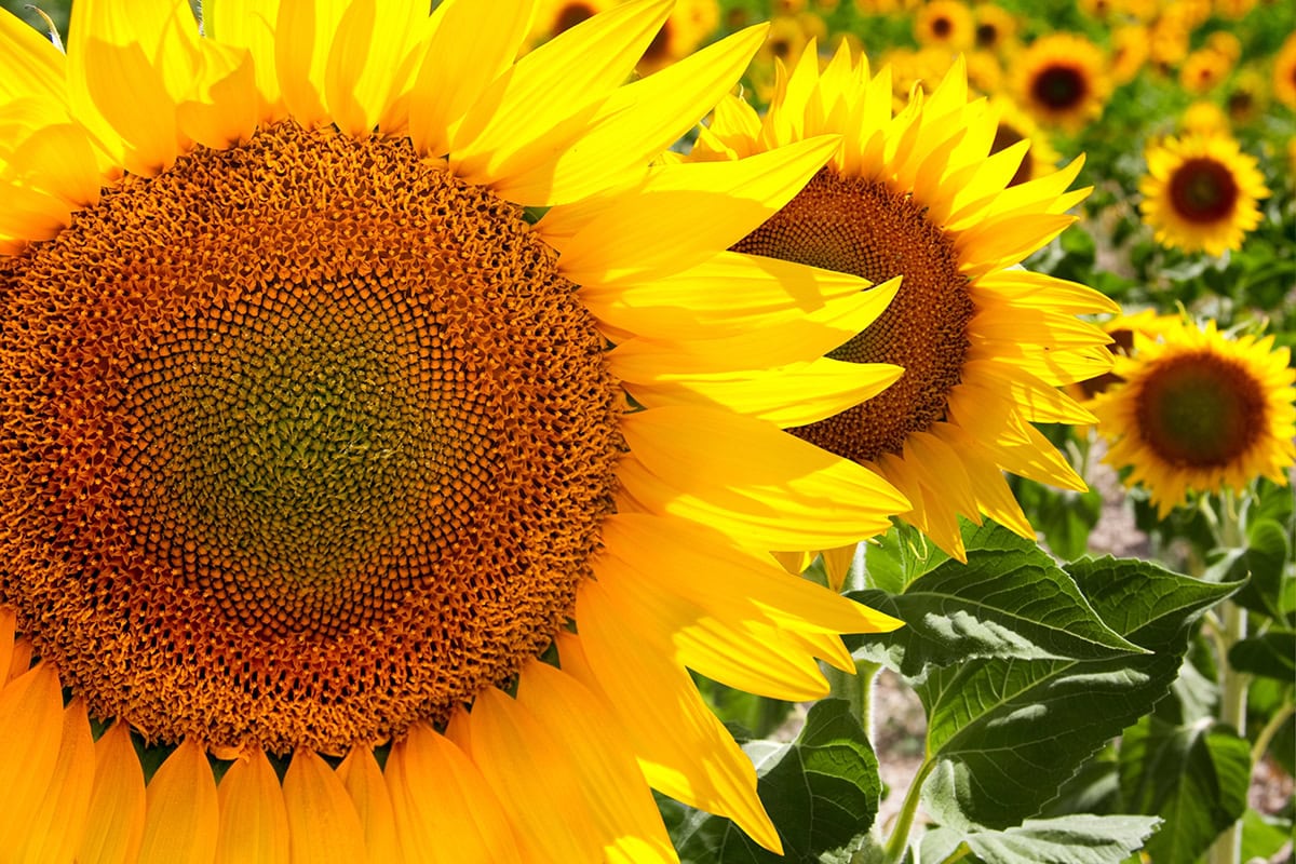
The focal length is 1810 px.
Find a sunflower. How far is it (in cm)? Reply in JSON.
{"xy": [945, 291], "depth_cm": 81.8}
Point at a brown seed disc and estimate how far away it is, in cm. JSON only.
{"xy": [905, 324], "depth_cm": 81.2}
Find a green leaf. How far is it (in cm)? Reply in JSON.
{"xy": [1055, 699], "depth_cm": 86.2}
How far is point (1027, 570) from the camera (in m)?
0.77
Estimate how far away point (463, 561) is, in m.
0.69
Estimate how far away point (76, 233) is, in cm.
67.5
